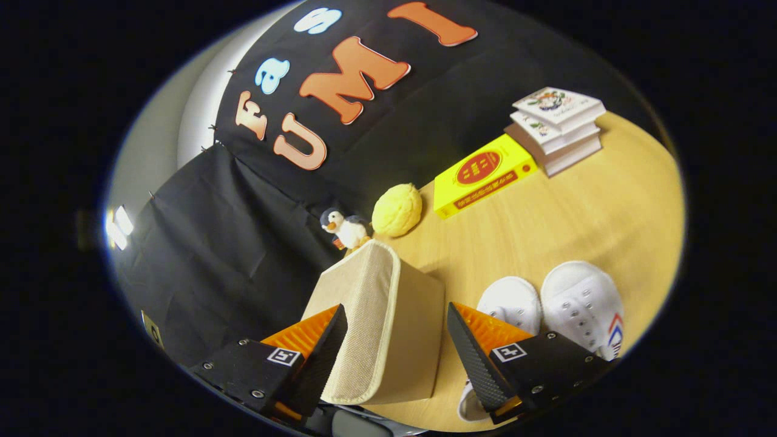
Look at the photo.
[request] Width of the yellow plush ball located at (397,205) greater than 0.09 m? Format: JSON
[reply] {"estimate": true}
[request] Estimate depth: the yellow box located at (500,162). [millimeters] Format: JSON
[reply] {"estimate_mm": 398}
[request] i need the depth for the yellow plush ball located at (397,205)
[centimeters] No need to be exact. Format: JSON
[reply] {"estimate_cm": 54}
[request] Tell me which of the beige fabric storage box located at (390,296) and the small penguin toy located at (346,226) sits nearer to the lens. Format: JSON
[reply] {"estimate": "beige fabric storage box"}
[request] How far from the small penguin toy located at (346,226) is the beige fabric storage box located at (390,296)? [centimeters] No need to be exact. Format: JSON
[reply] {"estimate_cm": 56}
